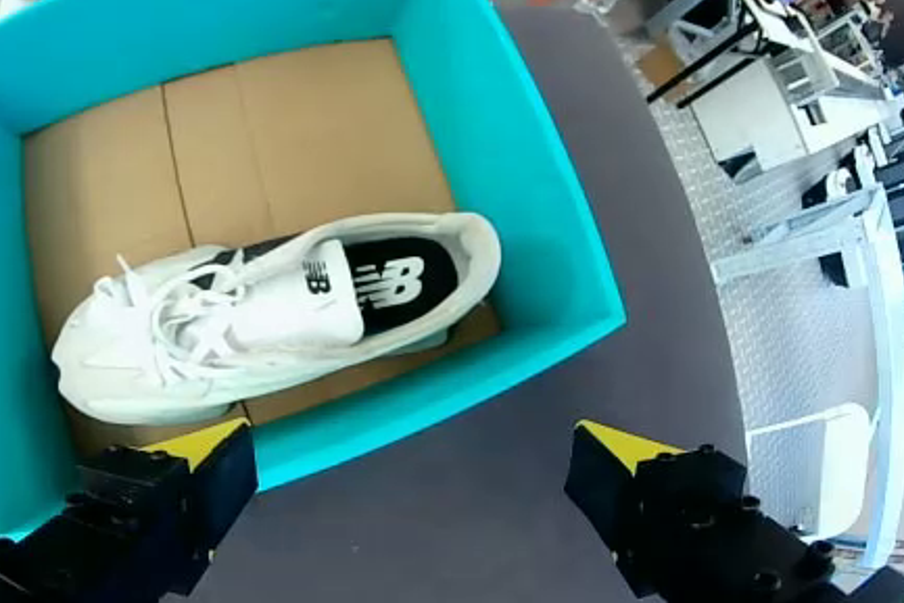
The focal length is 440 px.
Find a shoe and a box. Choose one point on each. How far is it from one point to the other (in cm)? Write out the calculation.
Shoe: at (209, 328), depth ≈ 20.7 cm
Box: at (159, 21), depth ≈ 23.4 cm
Gap across the image ≈ 21.6 cm
Depth gap = 23.4 - 20.7 = 2.7 cm
Straight-line distance = √(gap across the image² + depth gap²) = √(21.6² + 2.7²) = 21.8 cm
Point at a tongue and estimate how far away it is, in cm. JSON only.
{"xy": [303, 307], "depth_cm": 21.1}
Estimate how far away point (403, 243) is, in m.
0.289
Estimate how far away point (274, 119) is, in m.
0.327
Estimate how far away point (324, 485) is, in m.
0.294
